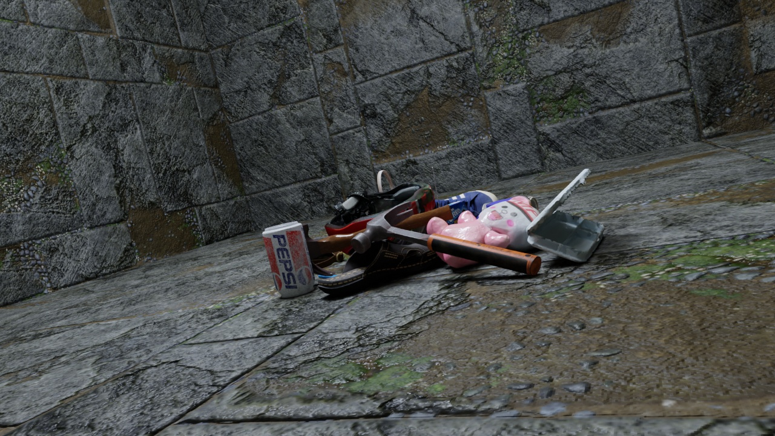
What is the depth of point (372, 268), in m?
0.980
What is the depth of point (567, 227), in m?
0.828
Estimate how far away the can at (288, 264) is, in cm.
107.8
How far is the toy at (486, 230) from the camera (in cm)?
99.1
